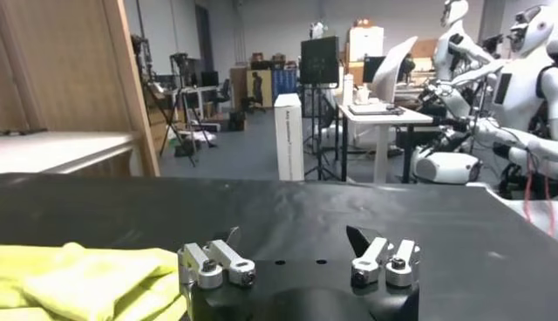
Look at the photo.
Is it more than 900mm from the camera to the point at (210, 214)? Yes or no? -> no
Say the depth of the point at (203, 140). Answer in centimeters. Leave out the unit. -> 431
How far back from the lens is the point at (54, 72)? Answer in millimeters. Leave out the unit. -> 1493
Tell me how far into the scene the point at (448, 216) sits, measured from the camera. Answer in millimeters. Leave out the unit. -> 462
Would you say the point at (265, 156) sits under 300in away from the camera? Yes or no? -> yes
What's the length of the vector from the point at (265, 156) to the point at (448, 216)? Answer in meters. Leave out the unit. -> 3.20
